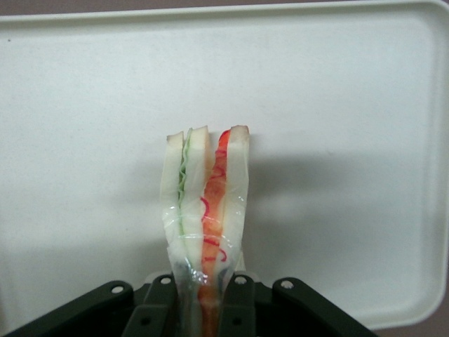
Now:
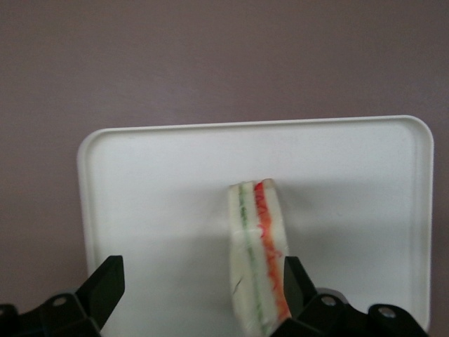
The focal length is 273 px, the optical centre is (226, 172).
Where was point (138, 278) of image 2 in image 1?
[43, 256]
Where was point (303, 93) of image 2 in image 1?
out of view
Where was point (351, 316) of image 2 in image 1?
on the gripper
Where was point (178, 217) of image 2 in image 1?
[93, 164]
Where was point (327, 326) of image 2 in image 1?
on the gripper
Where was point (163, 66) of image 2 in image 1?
out of view
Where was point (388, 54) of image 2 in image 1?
out of view
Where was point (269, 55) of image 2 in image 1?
out of view
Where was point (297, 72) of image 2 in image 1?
out of view
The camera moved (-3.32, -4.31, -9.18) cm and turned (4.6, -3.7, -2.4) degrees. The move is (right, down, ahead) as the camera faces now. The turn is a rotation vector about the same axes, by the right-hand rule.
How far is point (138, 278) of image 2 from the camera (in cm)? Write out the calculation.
Same point in image 1: (43, 256)
Lens distortion: small
Corrected for the turn = (43, 256) rotated by (-4.6, 3.7, 2.4) degrees = (59, 269)
Shift in x = 59 - 138 = -79 px
Pixels from centre = 59 - 226 = -167 px
Depth = (focal length * move right - pixels from centre * move ahead) / shift = (273 * (-3.32) - (-167) * (-9.18)) / (-79) = (-906.36 - 1533.06) / (-79) = -2439.42 / (-79) = 30.9 cm
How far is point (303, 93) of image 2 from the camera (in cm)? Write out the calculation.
Same point in image 1: out of view, so can't triangulate
Estimated depth: about 29.1 cm
